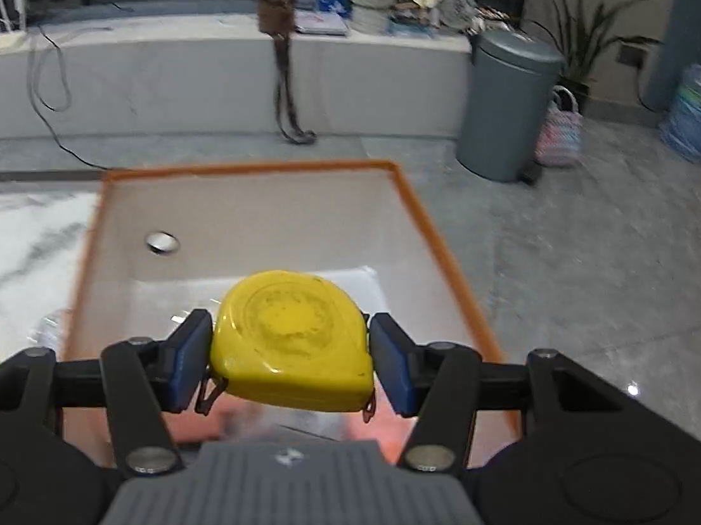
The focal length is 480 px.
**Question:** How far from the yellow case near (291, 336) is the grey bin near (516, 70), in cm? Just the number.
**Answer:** 119.9

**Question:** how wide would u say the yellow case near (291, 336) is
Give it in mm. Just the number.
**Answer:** 44

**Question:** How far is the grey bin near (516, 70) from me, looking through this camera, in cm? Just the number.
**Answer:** 110.4

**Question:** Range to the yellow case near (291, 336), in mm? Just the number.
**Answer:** 133

